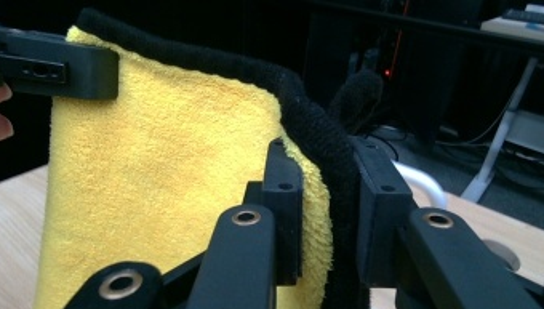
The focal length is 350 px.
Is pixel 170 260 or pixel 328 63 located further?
pixel 328 63

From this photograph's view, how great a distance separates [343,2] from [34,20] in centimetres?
115.2

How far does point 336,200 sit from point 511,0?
164.0 centimetres

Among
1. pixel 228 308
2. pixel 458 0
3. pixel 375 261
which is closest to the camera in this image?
pixel 228 308

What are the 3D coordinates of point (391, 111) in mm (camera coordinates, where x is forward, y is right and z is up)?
(2013, 706, 255)

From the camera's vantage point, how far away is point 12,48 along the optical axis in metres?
0.152

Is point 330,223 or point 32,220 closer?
point 330,223

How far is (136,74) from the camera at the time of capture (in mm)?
158

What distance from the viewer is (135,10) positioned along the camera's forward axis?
105.0 centimetres

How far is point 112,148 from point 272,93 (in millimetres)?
84

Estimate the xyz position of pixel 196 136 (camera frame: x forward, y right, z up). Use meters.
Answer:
(0.151, -0.032, 0.007)

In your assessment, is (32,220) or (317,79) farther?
(317,79)

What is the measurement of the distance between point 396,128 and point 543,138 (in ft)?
2.537

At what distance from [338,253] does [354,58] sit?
1771 millimetres

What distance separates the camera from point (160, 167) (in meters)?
0.158

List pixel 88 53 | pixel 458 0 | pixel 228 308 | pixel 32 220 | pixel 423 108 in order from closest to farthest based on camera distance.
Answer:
pixel 228 308
pixel 88 53
pixel 32 220
pixel 458 0
pixel 423 108

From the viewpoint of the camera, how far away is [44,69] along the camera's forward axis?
0.151 metres

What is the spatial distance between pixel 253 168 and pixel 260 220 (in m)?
0.068

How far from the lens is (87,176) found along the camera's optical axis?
0.164m

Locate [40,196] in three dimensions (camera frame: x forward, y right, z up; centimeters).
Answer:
(46.2, -29.5, -5.3)

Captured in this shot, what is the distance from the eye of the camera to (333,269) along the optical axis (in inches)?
3.13

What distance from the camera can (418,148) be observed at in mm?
1823

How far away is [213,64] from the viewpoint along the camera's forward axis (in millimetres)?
143
